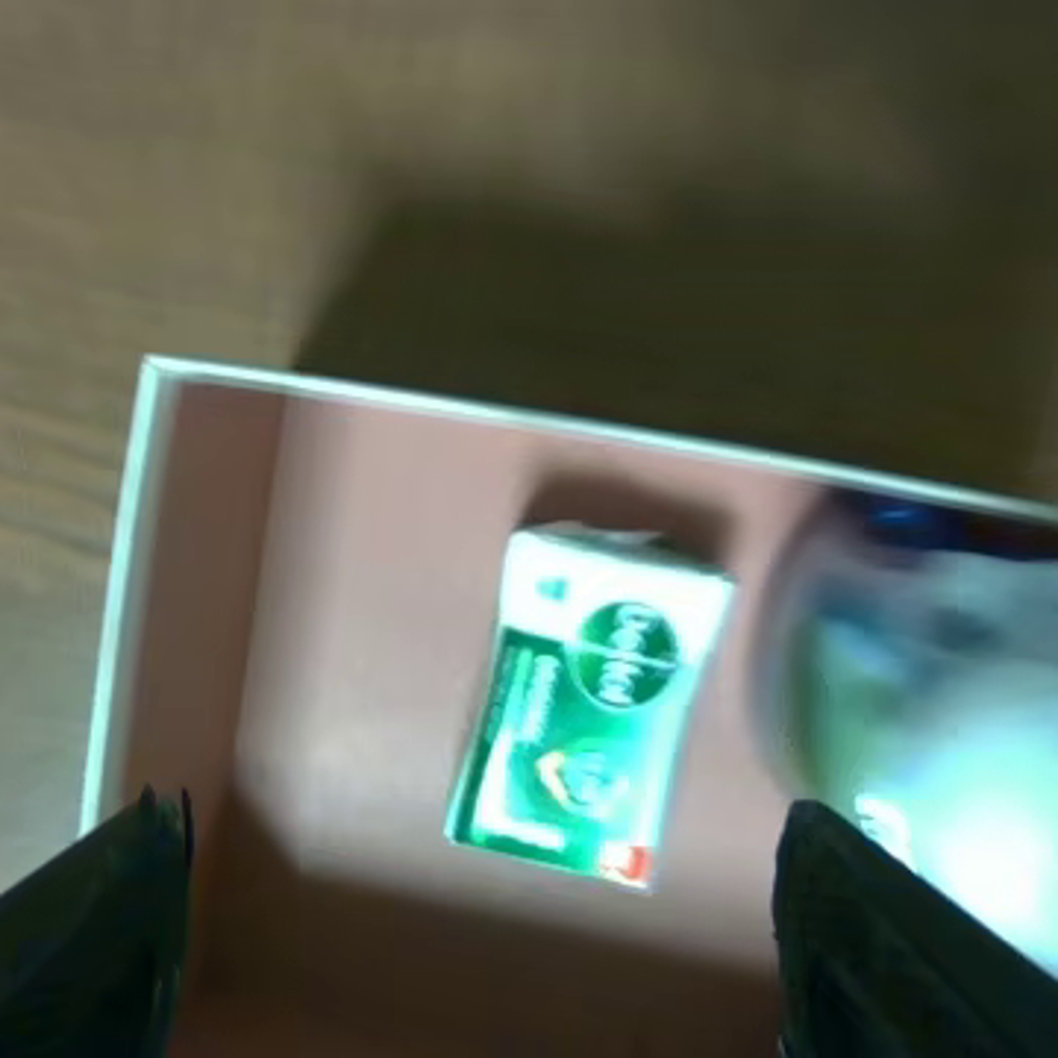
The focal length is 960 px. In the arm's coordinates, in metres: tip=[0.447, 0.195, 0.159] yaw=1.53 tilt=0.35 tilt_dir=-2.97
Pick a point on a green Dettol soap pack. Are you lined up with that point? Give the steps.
Green Dettol soap pack: at (615, 606)
Going straight down, the gripper lands at: (528, 615)
Offset right in the picture ≈ 0.022 m
Offset up in the picture ≈ 0.003 m
Picture right, in the arm's axes = (cos(yaw), sin(yaw)) = (cos(1.53), sin(1.53)) = (0.041, 0.999)
Picture up, in the arm's axes = (-sin(yaw), cos(yaw)) = (-0.999, 0.041)
Move = offset right × picture right + offset up × picture up = 0.022 × (0.041, 0.999) + 0.003 × (-0.999, 0.041) = (-0.002, 0.022) m
Goal = tip + move = (0.447, 0.195) + (-0.002, 0.022) = (0.445, 0.217) m
Distance to move = √((-0.002)² + 0.022²) = 0.022 m
Lined up (within 0.02 m)? 0.022 ≥ 0.02, so no
